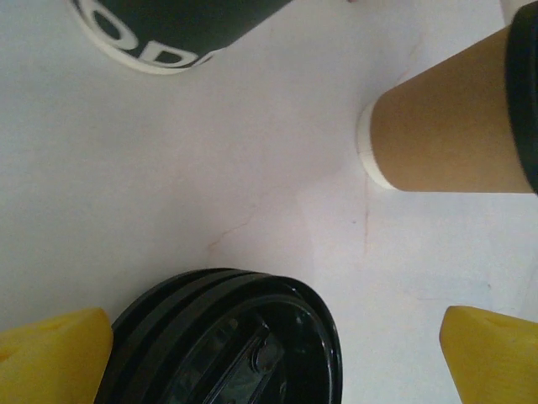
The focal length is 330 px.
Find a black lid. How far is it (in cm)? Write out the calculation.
Pixel: (256, 358)
Edges: (114, 336), (337, 336)
Size in the image = 337 - 114 = 223 px
Real size: about 7.7 cm
Depth = focal length * real size / size in the image = 330 * 7.7 / 223 = 11.4 cm
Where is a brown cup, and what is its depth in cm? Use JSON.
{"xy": [435, 134], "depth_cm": 15.9}
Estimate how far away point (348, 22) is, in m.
0.209
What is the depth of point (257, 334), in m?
0.111
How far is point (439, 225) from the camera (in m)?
0.254
